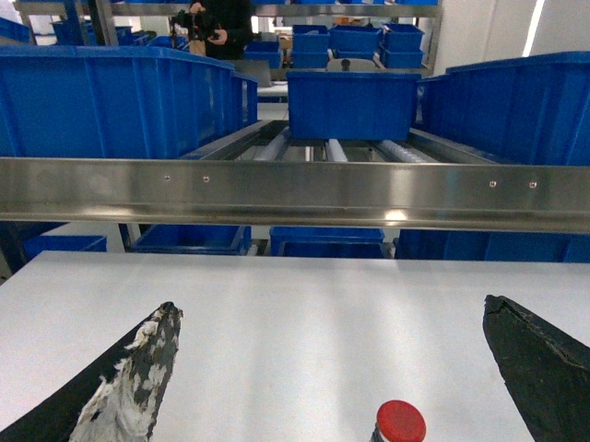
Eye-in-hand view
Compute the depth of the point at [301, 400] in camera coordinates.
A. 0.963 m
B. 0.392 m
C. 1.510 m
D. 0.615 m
B.
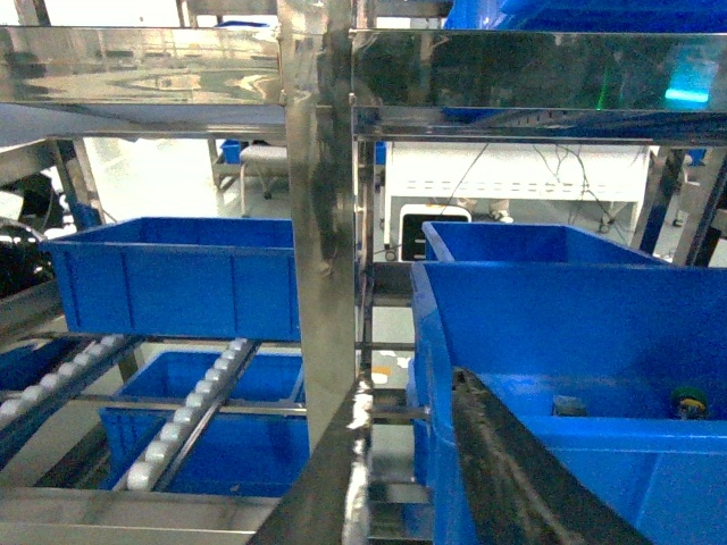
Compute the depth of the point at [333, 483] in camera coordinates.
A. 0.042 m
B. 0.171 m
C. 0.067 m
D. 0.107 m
C.
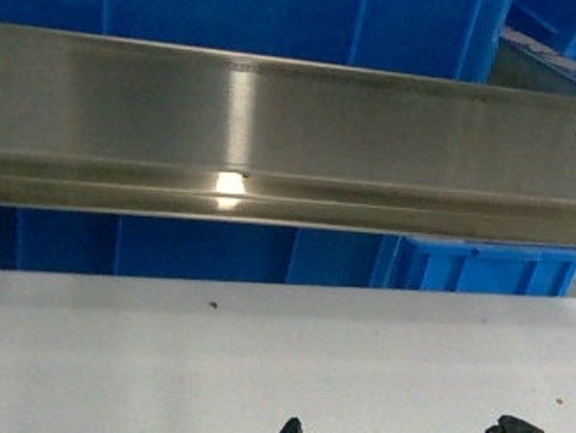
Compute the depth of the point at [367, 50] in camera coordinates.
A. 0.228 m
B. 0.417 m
B.
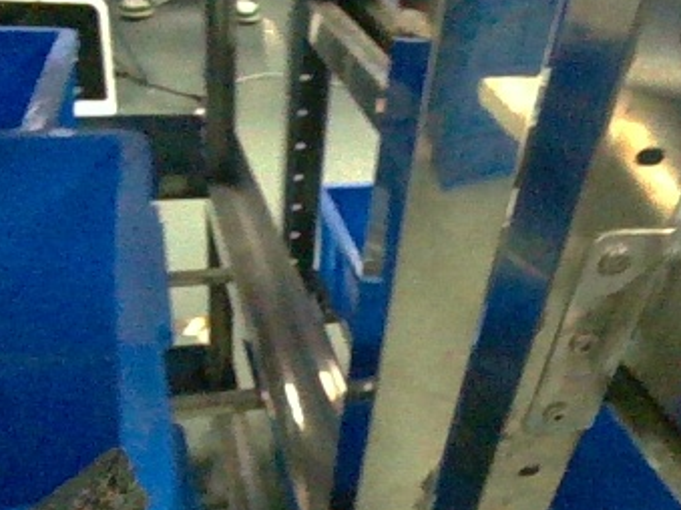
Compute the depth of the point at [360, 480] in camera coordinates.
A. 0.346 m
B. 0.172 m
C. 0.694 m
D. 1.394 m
A.
